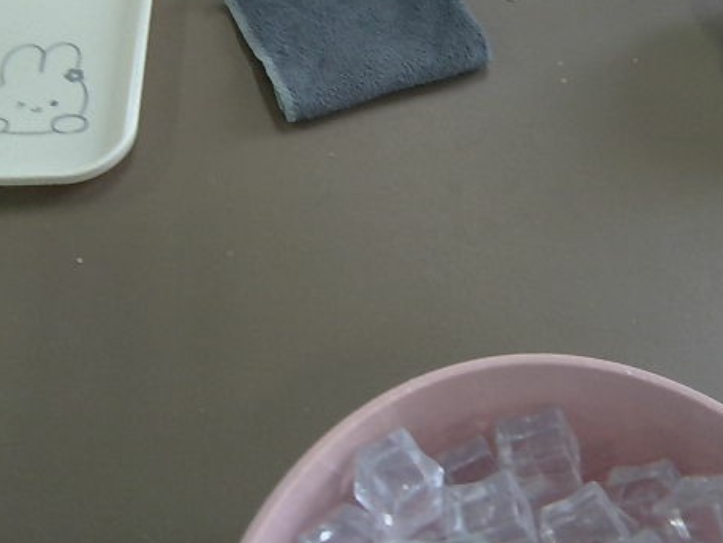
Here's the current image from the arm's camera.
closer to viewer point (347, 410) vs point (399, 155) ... Point (347, 410)
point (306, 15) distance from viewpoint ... 41.3 cm
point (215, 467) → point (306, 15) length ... 25.2 cm
